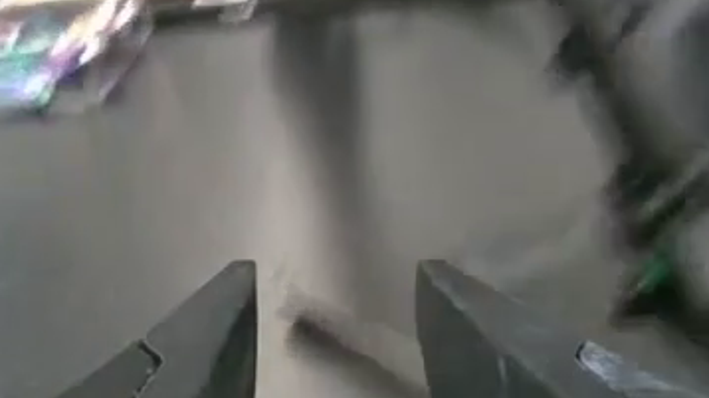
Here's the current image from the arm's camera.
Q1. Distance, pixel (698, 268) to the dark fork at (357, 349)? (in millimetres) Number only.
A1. 125

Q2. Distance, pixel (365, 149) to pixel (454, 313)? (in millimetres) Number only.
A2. 267

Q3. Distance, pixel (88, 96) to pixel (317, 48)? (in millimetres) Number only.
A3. 169

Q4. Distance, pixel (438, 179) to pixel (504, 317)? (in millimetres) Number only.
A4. 242

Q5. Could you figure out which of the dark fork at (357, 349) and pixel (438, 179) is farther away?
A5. pixel (438, 179)

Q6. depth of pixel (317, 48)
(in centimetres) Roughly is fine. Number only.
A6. 47

